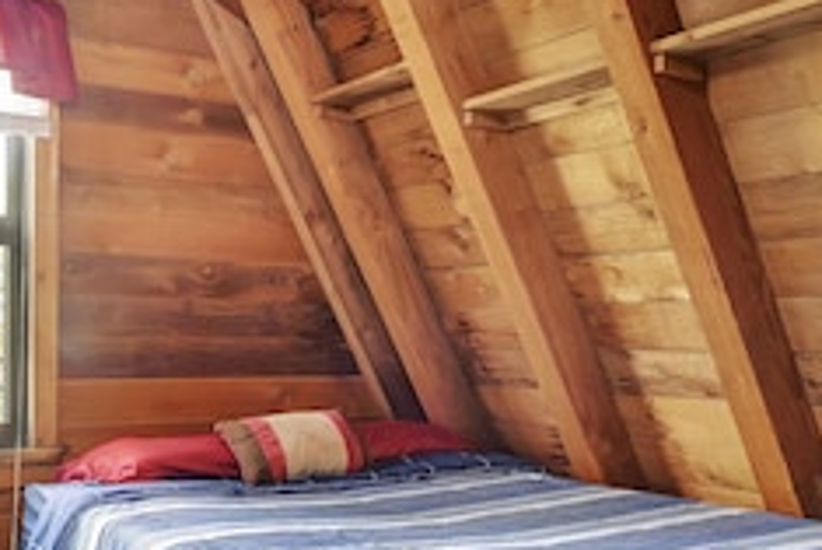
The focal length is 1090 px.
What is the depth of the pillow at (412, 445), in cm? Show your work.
Edges: (356, 442), (470, 443)
Physical span ≈ 34.8 cm
Apparent span = √((470 - 356)² + (443 - 442)²) = 114 px
Distance from the camera = focal length · physical span / apparent span = 1090 · 34.8 / 114 = 332.7 cm
